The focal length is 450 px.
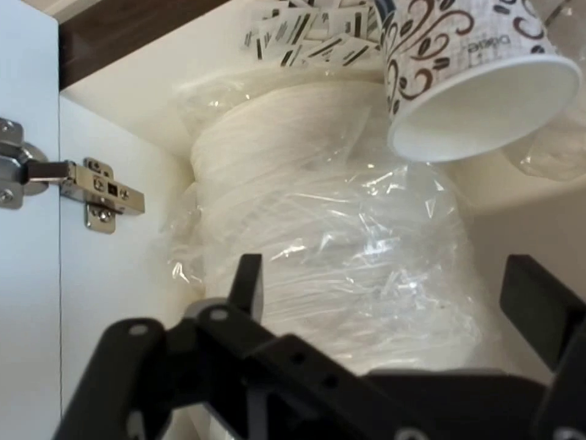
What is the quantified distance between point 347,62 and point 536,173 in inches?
8.10

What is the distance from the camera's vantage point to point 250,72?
323 millimetres

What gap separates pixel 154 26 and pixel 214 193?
0.405 feet

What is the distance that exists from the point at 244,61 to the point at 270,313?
173 millimetres

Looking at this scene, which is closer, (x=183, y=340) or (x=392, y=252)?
(x=183, y=340)

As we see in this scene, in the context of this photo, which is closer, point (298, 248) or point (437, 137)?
point (437, 137)

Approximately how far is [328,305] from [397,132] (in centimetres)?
12.2

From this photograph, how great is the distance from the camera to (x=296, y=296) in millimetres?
288

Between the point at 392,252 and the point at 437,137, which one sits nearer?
the point at 437,137

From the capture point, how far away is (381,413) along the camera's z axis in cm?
7.3

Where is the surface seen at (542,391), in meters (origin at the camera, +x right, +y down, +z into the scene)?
(0.049, 0.034, 0.088)

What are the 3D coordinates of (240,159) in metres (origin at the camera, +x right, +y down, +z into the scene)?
(-0.039, -0.045, 0.334)

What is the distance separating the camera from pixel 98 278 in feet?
0.977

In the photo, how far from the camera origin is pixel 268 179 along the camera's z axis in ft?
1.044

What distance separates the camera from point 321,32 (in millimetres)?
297

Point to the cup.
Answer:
[465, 85]

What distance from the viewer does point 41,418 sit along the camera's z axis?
0.236 meters

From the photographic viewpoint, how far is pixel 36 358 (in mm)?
242
